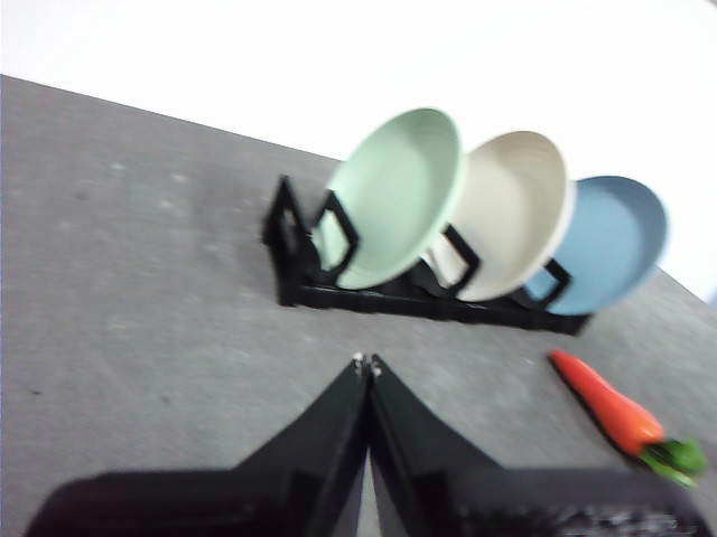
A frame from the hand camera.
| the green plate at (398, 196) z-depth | 53.9 centimeters |
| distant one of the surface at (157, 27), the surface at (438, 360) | the surface at (157, 27) |
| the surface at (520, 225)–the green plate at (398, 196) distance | 15.4 centimeters |
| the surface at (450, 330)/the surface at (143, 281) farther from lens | the surface at (450, 330) |
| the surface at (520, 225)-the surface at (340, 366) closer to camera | the surface at (340, 366) |
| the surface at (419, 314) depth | 55.5 centimeters |
